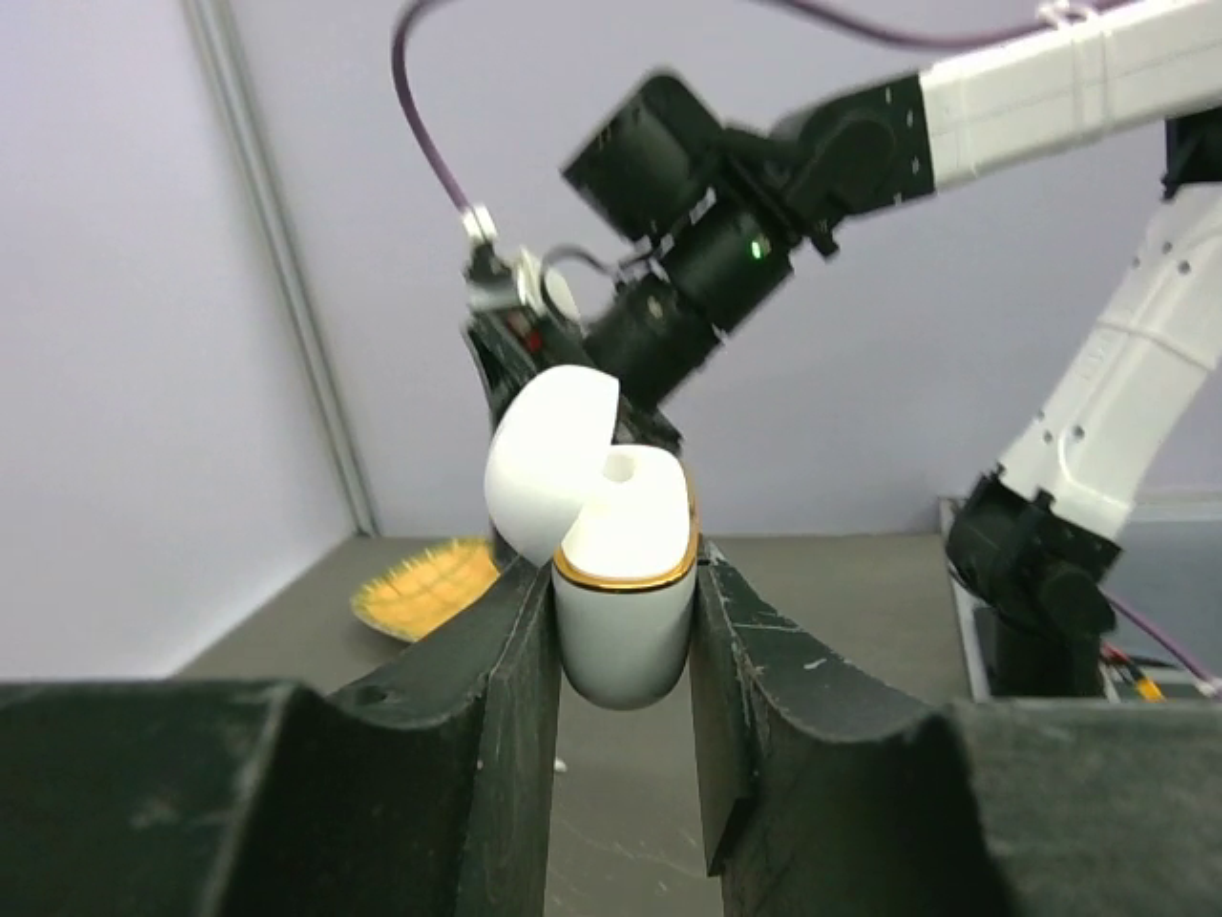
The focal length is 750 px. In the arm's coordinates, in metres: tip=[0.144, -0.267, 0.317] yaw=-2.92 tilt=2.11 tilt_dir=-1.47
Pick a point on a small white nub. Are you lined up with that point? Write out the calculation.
Small white nub: at (478, 220)
Spot straight below the gripper: below the picture
Error right in the picture ≈ -0.070 m
Error up in the picture ≈ 0.290 m
Picture right, in the arm's axes = (cos(yaw), sin(yaw)) = (cos(-2.92), sin(-2.92)) = (-0.976, -0.220)
Picture up, in the arm's axes = (-sin(yaw), cos(yaw)) = (0.220, -0.976)
Move = error right * picture right + error up * picture up = -0.070 * (-0.976, -0.220) + 0.290 * (0.220, -0.976) = (0.132, -0.268) m
Target = tip + move = (0.144, -0.267) + (0.132, -0.268) = (0.276, -0.535) m
Length of the move = sqrt(0.132^2 + (-0.268)^2) = 0.299 m
Lined up (within 0.02 m)? 0.299 >= 0.02, so no
